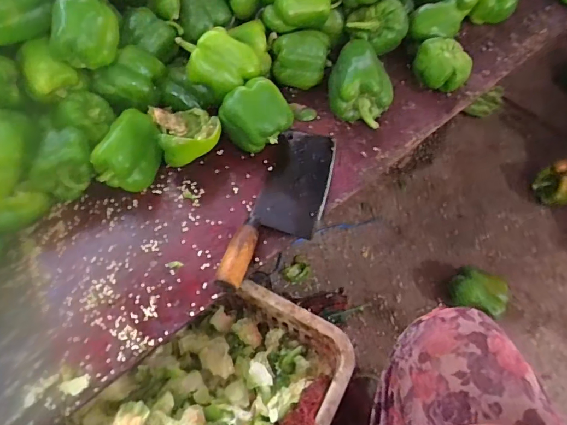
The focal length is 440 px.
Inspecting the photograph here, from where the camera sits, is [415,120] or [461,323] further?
[415,120]

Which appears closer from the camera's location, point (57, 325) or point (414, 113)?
point (57, 325)

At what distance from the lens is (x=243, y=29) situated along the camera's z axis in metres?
0.684

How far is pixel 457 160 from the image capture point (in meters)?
1.087

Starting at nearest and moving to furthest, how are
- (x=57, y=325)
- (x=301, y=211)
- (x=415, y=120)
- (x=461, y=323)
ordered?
(x=461, y=323) < (x=57, y=325) < (x=301, y=211) < (x=415, y=120)

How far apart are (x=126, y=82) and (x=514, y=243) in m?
0.828

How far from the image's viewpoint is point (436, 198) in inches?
39.41

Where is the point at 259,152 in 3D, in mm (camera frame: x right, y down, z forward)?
(-36, -90, 648)

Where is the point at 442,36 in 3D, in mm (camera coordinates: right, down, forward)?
(252, -279, 708)

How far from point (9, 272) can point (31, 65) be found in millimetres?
292

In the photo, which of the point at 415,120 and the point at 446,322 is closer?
the point at 446,322

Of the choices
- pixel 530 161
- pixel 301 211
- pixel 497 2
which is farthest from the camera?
pixel 530 161

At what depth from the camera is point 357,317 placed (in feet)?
2.698

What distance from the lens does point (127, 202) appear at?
61.2 centimetres

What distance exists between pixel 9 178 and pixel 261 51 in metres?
0.394

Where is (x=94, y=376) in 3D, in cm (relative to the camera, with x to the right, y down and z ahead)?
(-21.2, 18.4, 47.7)

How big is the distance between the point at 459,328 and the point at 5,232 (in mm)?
532

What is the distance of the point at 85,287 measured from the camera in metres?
0.535

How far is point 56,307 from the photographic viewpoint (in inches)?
20.38

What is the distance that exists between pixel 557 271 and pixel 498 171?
0.878ft

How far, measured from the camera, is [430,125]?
2.224ft

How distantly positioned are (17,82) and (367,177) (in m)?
0.514

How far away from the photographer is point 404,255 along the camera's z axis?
930 millimetres
